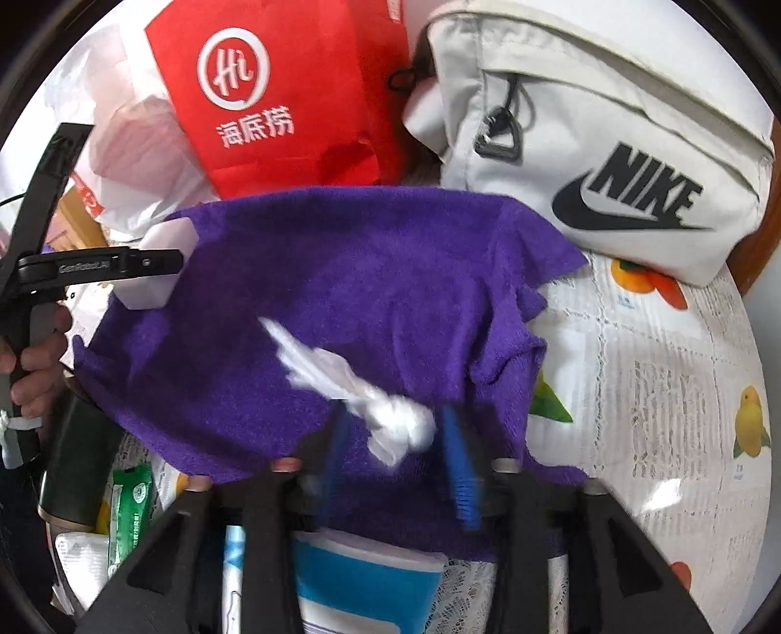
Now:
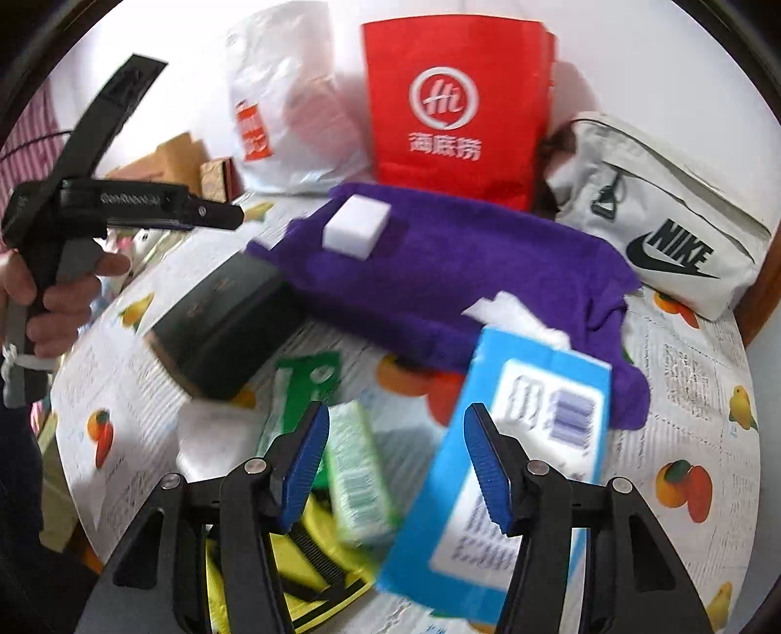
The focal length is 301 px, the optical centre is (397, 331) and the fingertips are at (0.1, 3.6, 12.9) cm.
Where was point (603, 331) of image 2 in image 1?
[502, 389]
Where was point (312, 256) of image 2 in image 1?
[128, 331]
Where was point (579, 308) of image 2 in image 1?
[459, 342]
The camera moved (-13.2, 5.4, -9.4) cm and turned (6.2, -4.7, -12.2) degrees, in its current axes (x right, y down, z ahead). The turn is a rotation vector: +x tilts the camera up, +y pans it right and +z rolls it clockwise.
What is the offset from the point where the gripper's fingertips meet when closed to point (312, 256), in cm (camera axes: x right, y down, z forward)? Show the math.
Same point in image 1: (128, 331)
Lens distortion: too large to triangulate
Depth by eye ≈ 31.0 cm
Right of the camera ≈ -9.2 cm
Down from the camera ≈ -8.1 cm
From the fingertips = (right, down, depth) - fingertips = (-9.2, -8.1, 31.0) - (0.1, 3.6, 12.9) = (-9.3, -11.7, 18.1) cm
Is that point where the fingertips would close? no
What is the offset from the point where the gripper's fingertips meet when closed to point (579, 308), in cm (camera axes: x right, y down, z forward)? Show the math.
Same point in image 1: (459, 342)
Lens distortion: too large to triangulate
Depth by eye ≈ 24.5 cm
Right of the camera ≈ 17.1 cm
Down from the camera ≈ -2.1 cm
From the fingertips = (right, down, depth) - fingertips = (17.1, -2.1, 24.5) - (0.1, 3.6, 12.9) = (17.0, -5.7, 11.6) cm
Is that point where the fingertips would close? no
